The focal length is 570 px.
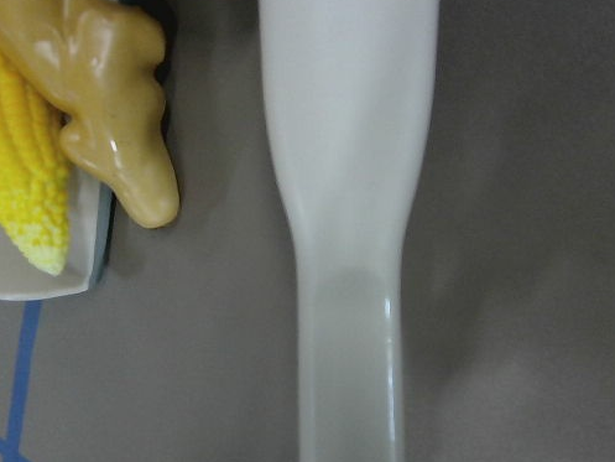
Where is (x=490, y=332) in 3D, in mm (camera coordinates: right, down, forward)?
(55, 31, 175)

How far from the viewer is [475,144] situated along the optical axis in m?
0.16

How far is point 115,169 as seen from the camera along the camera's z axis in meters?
0.20

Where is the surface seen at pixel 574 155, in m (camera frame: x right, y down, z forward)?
(0.071, -0.020, 0.154)

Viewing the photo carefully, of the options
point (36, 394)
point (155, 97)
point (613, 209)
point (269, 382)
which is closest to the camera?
point (613, 209)

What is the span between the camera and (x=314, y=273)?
116 mm

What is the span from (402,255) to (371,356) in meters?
0.07

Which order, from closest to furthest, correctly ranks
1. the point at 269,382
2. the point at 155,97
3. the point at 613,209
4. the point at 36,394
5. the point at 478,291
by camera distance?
the point at 613,209 → the point at 478,291 → the point at 155,97 → the point at 269,382 → the point at 36,394

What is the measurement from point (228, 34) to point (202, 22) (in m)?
0.01

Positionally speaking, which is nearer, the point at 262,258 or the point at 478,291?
the point at 478,291

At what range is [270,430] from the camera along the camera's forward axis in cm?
22.1

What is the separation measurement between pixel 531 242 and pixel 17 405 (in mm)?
260

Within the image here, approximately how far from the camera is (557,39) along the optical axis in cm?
14.9

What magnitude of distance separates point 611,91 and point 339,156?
82 millimetres

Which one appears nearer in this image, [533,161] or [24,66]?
[533,161]

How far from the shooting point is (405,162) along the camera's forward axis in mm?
114

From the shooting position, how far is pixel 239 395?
22.4cm

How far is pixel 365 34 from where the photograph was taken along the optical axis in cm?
10.8

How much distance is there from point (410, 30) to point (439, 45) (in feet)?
0.19

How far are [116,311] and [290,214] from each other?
15.2 cm

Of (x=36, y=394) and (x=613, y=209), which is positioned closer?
(x=613, y=209)

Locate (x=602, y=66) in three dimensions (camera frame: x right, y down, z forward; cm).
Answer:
(7.5, -4.2, 14.6)

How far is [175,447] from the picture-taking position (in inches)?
9.69
